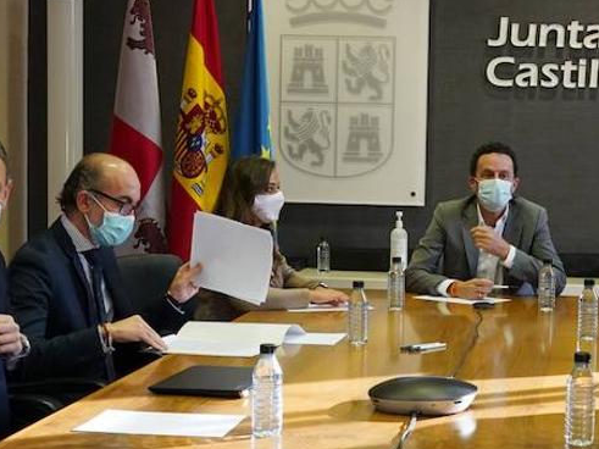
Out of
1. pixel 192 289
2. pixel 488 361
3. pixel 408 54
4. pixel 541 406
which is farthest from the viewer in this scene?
pixel 408 54

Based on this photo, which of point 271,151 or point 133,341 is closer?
point 133,341

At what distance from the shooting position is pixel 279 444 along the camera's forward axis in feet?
9.77

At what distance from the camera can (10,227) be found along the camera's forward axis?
8.29 m

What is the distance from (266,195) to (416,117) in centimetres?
234

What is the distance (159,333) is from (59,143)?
3.18 metres

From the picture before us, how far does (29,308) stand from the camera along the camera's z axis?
4.59 metres

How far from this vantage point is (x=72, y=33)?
8092 millimetres

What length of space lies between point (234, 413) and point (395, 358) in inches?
38.6

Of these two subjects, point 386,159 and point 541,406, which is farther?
point 386,159

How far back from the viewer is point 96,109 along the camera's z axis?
8416 mm

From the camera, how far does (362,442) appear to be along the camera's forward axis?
301 centimetres

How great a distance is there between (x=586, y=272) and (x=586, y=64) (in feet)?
3.49

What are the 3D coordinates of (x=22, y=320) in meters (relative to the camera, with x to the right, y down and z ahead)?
(-0.80, 0.28, 4.56)

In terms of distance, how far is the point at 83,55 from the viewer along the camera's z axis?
27.3 feet

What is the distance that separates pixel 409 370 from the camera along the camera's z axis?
398cm

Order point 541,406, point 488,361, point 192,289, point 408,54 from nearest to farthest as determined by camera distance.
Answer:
point 541,406
point 488,361
point 192,289
point 408,54

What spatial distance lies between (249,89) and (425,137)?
36.8 inches

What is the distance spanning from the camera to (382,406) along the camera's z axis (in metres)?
3.36

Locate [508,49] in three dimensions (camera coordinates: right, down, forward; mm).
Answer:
(1070, -895, 8014)

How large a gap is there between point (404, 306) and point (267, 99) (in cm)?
269

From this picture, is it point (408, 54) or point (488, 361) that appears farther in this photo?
point (408, 54)

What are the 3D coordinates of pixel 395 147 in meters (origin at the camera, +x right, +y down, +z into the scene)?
(0.50, -0.40, 8.10)
